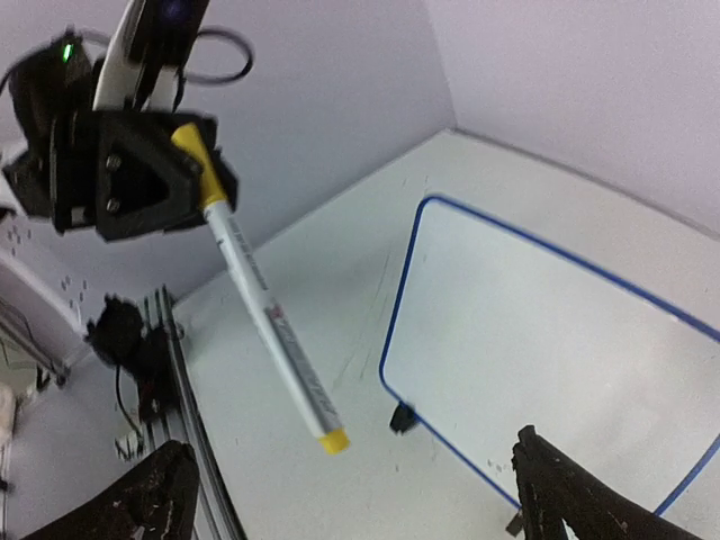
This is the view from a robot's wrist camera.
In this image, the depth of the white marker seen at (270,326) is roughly 0.127 m.
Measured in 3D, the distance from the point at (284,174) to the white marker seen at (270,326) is 0.631 m.
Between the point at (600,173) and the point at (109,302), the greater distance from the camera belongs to the point at (600,173).
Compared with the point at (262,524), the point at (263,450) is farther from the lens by 0.070 m.
